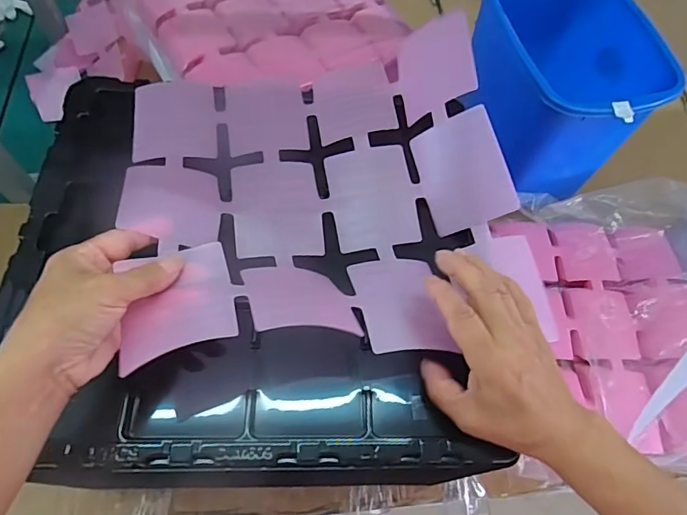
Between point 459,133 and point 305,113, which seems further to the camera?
point 305,113

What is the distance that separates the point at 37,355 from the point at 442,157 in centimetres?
31.8

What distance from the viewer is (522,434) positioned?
29.9 cm

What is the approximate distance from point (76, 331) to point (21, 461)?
0.075 metres

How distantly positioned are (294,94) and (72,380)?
31.1 cm

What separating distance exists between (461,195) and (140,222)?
0.252 metres

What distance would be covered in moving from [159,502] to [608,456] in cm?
43.2

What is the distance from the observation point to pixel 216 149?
0.432 m

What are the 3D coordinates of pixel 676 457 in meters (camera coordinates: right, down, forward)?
(0.353, 0.212, 0.508)

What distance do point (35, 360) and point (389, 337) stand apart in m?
0.206

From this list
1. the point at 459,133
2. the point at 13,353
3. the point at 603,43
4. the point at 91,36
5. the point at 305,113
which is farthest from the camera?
the point at 91,36

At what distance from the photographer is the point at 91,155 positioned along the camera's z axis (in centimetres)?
42.8

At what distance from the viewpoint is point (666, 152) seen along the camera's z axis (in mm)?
821

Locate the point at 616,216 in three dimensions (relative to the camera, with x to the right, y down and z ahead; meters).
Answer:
(0.353, -0.053, 0.623)

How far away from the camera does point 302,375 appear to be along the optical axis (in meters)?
0.416

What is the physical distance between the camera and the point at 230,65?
2.078ft

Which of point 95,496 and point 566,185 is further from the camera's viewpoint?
point 566,185

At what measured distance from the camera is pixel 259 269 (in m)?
0.362

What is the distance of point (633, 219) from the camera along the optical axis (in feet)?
2.048

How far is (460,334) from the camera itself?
31.3 centimetres

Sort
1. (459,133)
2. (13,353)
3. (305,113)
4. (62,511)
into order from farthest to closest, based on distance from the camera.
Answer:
(62,511) > (305,113) > (459,133) > (13,353)

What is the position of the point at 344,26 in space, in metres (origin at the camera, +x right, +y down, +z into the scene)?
(0.002, -0.322, 0.677)

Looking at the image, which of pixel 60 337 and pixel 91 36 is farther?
pixel 91 36
